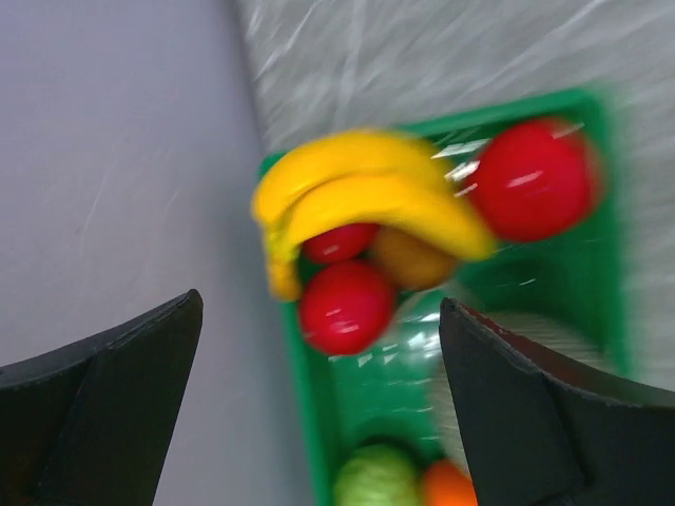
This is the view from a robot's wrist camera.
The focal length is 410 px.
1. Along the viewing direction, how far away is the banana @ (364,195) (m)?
0.242 m.
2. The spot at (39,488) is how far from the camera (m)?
Estimated at 0.072 m.
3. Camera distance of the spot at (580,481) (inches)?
Looks like 2.6 in.
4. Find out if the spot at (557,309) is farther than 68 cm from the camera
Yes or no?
No.
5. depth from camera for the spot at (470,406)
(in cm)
11.3 cm, roughly.
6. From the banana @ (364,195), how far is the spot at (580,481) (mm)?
Around 192 mm.
